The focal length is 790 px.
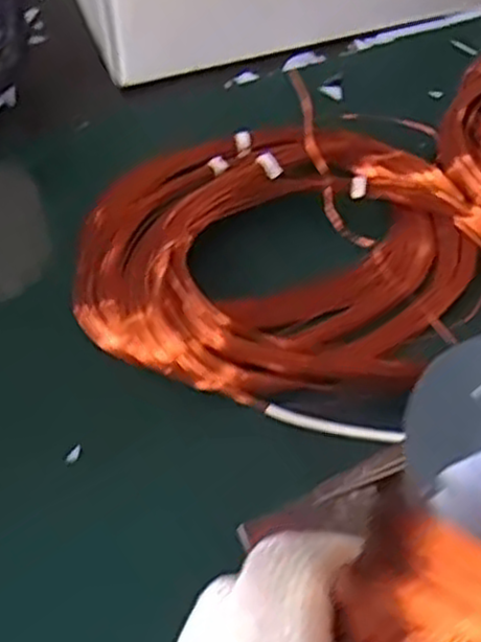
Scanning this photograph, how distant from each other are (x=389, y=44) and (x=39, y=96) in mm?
208

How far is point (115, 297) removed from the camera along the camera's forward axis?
1.104 feet

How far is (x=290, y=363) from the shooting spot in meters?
0.31

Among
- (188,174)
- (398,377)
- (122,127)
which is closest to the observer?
(398,377)

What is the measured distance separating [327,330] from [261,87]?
17.0cm

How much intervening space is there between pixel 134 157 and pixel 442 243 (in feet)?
0.54

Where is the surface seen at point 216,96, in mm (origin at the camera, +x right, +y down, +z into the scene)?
(-13, -125, 433)

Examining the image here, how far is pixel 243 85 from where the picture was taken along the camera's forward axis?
1.432 ft

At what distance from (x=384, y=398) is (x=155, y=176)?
0.16m

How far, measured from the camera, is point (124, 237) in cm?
35.2

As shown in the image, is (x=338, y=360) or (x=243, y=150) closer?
(x=338, y=360)

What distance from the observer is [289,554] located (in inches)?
6.78

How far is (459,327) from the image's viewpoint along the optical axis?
32.6 centimetres

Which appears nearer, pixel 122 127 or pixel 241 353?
pixel 241 353

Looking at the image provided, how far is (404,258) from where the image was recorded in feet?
1.15

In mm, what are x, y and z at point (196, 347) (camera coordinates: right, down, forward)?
(-17, 10, 316)

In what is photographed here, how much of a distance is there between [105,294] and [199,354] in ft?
0.18

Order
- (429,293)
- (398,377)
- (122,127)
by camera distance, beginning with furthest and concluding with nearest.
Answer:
(122,127), (429,293), (398,377)

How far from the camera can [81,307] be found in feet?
1.12

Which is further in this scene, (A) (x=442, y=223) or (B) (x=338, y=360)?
(A) (x=442, y=223)

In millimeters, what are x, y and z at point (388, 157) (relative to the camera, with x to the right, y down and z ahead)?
(72, -79, 374)

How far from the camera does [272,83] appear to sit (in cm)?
43.7
